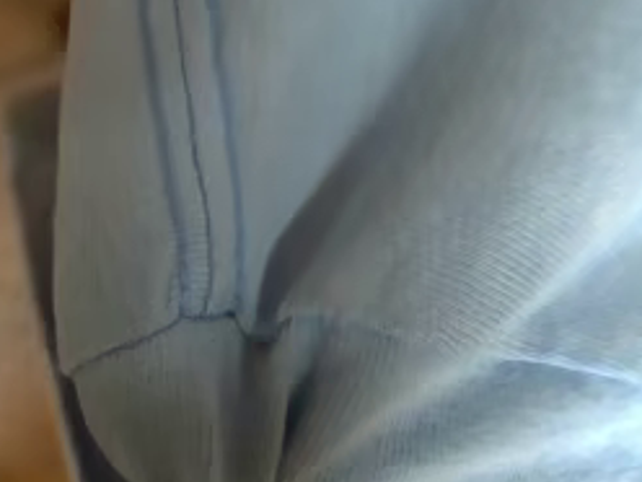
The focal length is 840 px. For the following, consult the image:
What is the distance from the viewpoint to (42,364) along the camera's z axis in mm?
223

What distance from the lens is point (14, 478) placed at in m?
0.236

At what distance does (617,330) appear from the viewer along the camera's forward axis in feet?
0.744

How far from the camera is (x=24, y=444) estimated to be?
232mm

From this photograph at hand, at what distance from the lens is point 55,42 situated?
19.0 centimetres

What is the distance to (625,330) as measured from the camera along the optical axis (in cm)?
22.7

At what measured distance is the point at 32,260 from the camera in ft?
0.692

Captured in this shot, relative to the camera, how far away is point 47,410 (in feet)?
0.751
